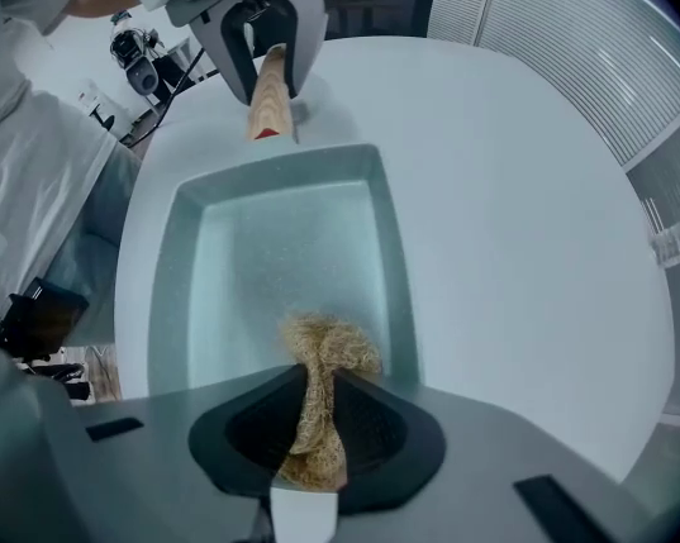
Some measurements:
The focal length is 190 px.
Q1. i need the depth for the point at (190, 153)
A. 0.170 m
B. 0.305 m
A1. A. 0.170 m

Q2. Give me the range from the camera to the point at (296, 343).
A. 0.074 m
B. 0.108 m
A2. B. 0.108 m

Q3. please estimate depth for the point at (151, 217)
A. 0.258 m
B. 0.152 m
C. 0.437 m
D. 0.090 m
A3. B. 0.152 m

